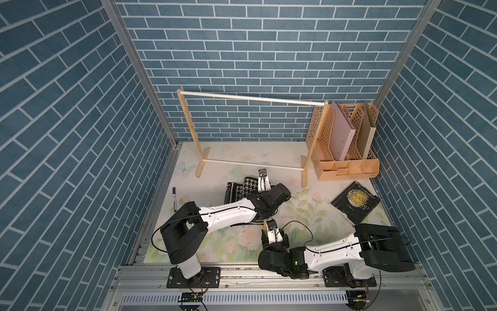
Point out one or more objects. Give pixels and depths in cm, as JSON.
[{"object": "tan folder", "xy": [368, 128], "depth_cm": 90.1}, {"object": "pink folder", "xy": [343, 131], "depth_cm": 89.0}]
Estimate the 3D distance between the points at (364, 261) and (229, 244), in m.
0.561
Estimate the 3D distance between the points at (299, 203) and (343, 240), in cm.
47.3
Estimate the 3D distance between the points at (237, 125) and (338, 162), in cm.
62.0
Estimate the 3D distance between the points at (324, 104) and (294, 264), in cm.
57.3
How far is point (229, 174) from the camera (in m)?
1.071
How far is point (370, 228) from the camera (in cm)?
46.6
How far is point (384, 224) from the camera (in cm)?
90.5
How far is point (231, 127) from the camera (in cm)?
118.8
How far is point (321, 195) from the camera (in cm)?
99.6
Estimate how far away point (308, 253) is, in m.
0.562
